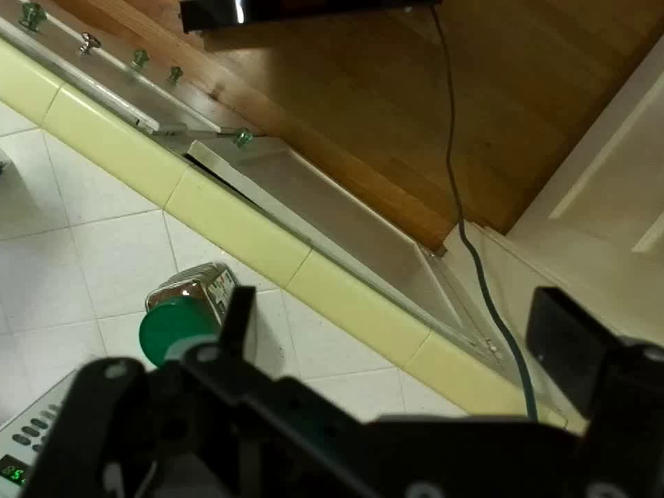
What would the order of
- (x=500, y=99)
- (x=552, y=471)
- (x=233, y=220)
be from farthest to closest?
(x=500, y=99), (x=233, y=220), (x=552, y=471)

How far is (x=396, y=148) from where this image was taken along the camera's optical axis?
135.3 centimetres

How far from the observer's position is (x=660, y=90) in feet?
3.829

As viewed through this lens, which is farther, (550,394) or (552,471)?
(550,394)

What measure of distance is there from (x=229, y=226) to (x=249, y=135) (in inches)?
14.19

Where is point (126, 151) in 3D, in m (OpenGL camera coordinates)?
(-0.212, 0.101, -0.511)

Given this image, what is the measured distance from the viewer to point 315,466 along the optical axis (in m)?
0.079

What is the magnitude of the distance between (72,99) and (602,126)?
1220mm

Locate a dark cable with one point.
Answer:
(460, 211)

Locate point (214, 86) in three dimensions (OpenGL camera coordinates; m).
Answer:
(-0.312, 0.433, -1.331)

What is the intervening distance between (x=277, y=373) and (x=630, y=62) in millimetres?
1226

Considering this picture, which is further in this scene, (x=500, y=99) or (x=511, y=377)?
(x=500, y=99)

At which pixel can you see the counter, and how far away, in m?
[35, 297], 0.560 m

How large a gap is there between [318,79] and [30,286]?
3.126 feet

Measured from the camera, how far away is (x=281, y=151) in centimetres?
109.1

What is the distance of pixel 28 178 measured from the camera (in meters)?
0.528

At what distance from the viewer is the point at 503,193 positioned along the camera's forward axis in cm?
137.3

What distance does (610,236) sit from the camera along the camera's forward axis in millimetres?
969

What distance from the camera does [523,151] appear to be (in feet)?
4.417
